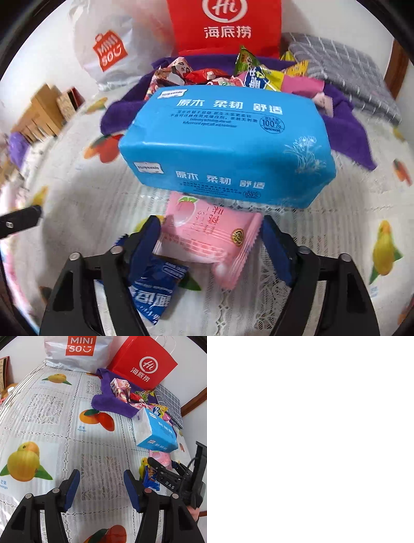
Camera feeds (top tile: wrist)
> Estimate the distance between the camera and the dark blue snack wrapper @ (x=153, y=292). Answer in a sentence.
Relative to the camera, the dark blue snack wrapper @ (x=153, y=292) sits at a depth of 8.1 centimeters.
> Let me know the depth of the point at (x=143, y=197). Answer in a sentence.
In this image, the depth of the point at (x=143, y=197) is roughly 14.2 centimeters.
> Identify whichever of the point at (x=114, y=214) and the blue plastic-wrapped tissue pack @ (x=227, y=150) lies farther from the camera. Answer in a sentence.
Out of the point at (x=114, y=214) and the blue plastic-wrapped tissue pack @ (x=227, y=150), the one further from the camera is the point at (x=114, y=214).
> Is the camera more than 10 centimeters away from the point at (x=302, y=155)?
No
> From the camera's point of view, how much farther is the point at (x=244, y=288) than the point at (x=286, y=280)? Answer in a sentence.
In this image, the point at (x=244, y=288) is behind the point at (x=286, y=280) by roughly 3.4 centimeters.
> How far away from the viewer does the flat pink peach-print snack packet @ (x=207, y=238) sit? Answer in a sentence.
The range from the camera to the flat pink peach-print snack packet @ (x=207, y=238) is 10.4 centimeters.
